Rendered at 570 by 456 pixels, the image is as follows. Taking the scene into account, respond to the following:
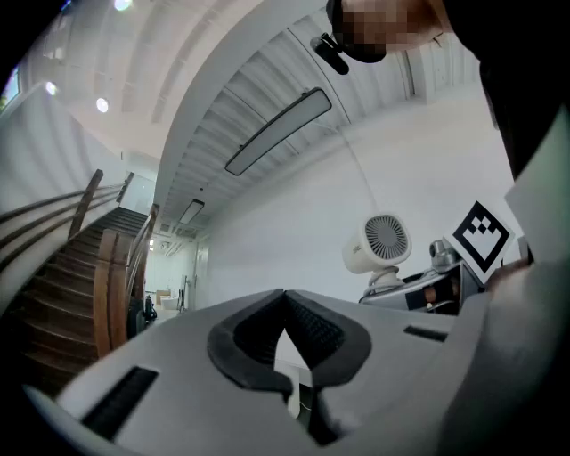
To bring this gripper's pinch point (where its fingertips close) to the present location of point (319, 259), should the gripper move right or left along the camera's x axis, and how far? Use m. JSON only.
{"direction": "right", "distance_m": 0.288}

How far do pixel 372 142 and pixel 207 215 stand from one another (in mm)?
3505

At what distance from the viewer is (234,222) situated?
7.231 feet

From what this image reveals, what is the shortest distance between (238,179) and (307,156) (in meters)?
1.142

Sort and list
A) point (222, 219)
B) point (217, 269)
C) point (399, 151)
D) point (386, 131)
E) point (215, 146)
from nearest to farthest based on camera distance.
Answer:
1. point (399, 151)
2. point (386, 131)
3. point (215, 146)
4. point (217, 269)
5. point (222, 219)

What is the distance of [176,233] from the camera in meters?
3.486

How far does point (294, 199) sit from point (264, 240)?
1.953 ft

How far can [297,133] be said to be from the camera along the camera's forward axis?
1.344 meters

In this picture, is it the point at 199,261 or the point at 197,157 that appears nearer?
the point at 197,157

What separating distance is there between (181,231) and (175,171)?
2672 millimetres

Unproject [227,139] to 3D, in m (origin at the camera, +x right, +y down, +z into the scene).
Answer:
(-0.651, -1.019, 1.347)

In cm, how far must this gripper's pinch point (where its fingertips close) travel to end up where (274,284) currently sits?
129.7

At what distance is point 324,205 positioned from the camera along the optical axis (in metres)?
1.177

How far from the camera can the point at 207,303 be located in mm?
2224

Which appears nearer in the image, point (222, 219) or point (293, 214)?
point (293, 214)

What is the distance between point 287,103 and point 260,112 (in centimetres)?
27.7

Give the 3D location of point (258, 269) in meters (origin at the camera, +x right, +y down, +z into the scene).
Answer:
(-0.285, 0.500, 1.503)

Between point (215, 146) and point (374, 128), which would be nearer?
point (374, 128)

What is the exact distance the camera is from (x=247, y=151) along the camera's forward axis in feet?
3.875

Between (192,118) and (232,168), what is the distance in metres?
0.680

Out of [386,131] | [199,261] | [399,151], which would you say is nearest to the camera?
[399,151]

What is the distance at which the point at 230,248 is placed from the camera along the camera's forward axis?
208.6 cm

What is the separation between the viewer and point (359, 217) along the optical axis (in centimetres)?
94.7

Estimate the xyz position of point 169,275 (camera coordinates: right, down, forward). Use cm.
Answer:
(-471.3, 205.0, 441.9)

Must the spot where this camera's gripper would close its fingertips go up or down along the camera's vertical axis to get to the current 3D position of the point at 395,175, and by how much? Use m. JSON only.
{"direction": "up", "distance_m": 0.441}

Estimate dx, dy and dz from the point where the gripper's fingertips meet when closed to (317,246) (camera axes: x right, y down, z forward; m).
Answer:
(0.282, 0.116, 1.004)

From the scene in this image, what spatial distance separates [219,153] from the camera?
59.88 inches
